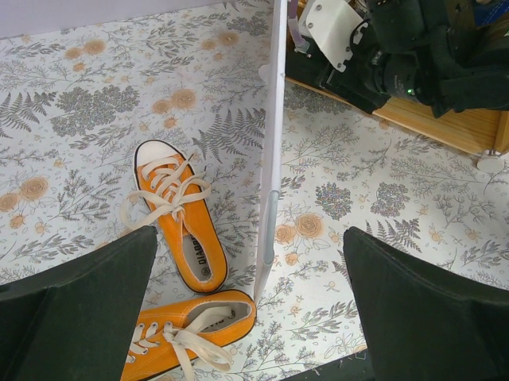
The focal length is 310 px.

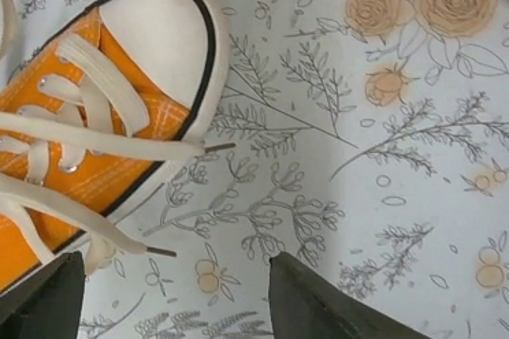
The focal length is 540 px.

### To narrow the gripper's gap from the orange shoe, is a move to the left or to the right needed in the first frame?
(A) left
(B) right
A

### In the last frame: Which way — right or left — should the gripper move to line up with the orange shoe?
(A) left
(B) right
A

